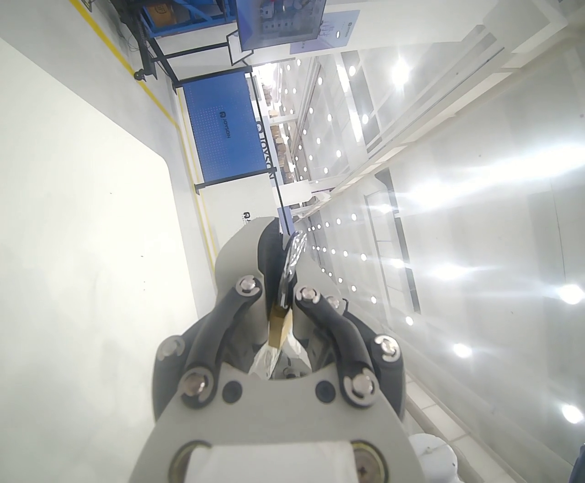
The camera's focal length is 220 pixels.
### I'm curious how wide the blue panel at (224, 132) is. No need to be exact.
0.9m

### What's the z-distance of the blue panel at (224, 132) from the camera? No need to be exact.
3.2m

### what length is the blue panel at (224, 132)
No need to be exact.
1.5m

